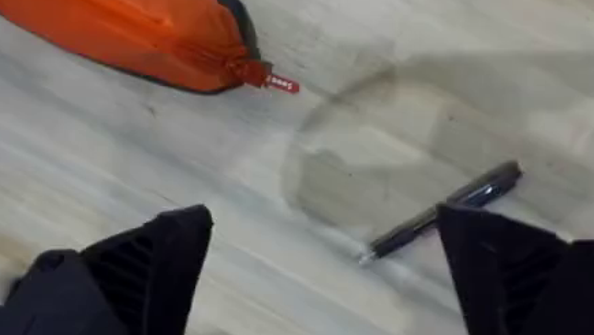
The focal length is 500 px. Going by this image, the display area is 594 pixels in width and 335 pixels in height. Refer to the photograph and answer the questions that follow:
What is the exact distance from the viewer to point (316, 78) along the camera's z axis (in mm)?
385

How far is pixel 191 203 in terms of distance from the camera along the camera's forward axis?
422 mm

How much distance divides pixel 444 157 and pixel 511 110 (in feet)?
0.195

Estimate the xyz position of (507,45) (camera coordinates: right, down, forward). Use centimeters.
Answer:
(15.2, -8.8, 35.7)

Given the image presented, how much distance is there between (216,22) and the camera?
0.339 metres

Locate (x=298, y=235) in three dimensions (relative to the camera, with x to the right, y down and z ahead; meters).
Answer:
(0.001, 0.057, 0.412)

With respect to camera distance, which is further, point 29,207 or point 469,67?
point 29,207

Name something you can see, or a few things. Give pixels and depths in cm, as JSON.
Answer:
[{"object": "black pen", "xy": [400, 235], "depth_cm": 39.1}]

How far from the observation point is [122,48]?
332 millimetres

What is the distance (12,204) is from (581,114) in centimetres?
47.3

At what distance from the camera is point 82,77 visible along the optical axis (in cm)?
41.9

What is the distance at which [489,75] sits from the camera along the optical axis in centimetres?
36.3

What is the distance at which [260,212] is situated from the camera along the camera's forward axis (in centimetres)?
41.4

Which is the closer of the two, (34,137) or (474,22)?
(474,22)

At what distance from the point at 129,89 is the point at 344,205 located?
7.80 inches

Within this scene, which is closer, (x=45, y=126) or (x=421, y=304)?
(x=421, y=304)

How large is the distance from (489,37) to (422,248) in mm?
168

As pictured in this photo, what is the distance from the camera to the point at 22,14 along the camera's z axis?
0.357 m
